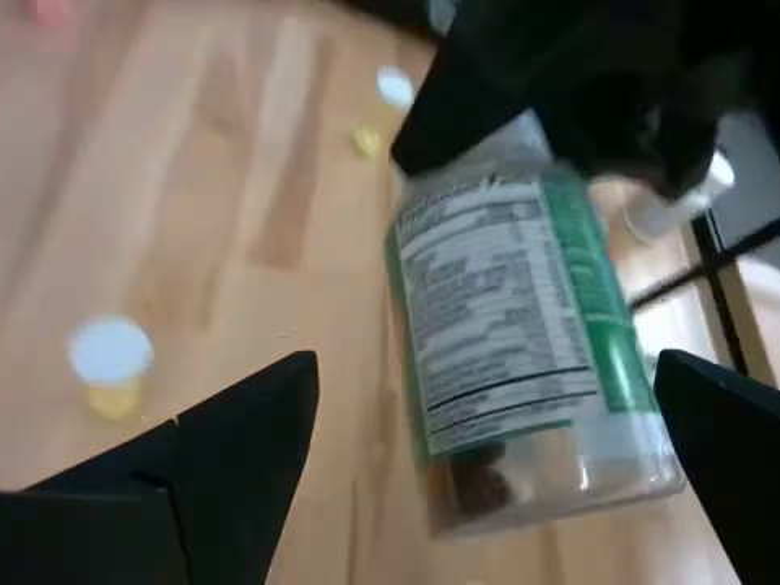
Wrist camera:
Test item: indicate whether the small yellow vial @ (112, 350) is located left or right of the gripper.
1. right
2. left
2
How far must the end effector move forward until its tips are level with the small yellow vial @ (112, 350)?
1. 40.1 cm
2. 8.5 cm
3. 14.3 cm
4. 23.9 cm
2
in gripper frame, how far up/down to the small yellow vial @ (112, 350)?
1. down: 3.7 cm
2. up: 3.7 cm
1
